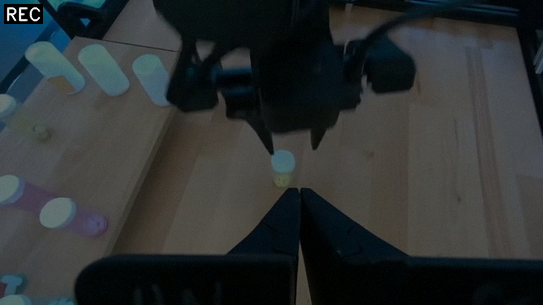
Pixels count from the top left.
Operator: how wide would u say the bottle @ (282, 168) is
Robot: Looks like 25 millimeters.
